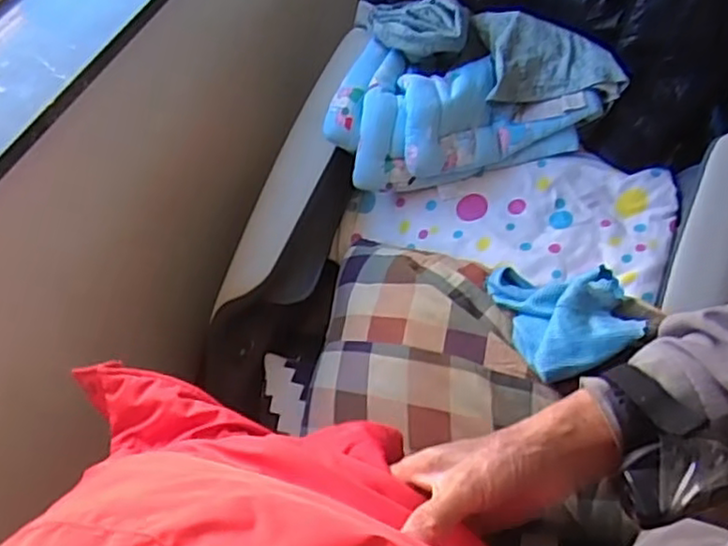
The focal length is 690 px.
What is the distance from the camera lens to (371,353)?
851 millimetres

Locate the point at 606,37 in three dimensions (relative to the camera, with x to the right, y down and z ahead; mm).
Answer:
(362, -351, 1052)

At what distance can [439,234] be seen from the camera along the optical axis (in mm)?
1013

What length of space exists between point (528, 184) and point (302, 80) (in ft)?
1.770

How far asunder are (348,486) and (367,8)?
2.846ft

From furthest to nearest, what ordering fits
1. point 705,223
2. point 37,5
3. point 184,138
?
1. point 184,138
2. point 705,223
3. point 37,5

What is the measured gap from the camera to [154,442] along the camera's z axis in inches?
20.37

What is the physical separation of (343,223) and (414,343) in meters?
0.316

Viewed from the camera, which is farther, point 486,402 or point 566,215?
point 566,215

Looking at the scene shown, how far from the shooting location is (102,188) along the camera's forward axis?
1.122 metres

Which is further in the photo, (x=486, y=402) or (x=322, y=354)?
(x=322, y=354)

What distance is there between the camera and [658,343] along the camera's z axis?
488 mm

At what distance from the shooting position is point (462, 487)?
0.438m

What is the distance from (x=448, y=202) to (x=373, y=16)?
33.1cm

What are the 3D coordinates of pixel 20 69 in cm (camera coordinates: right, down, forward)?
(-39.2, -23.2, 78.4)

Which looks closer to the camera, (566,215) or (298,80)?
(566,215)

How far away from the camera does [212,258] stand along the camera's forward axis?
1.383 metres

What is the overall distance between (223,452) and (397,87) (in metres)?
0.695

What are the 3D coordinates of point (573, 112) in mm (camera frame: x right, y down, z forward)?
(303, -232, 1017)

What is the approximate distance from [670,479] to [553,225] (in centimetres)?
61.8

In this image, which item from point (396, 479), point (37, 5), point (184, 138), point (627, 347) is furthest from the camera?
point (184, 138)

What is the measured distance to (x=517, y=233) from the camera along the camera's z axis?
1.001 meters

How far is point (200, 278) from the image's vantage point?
138.6 cm
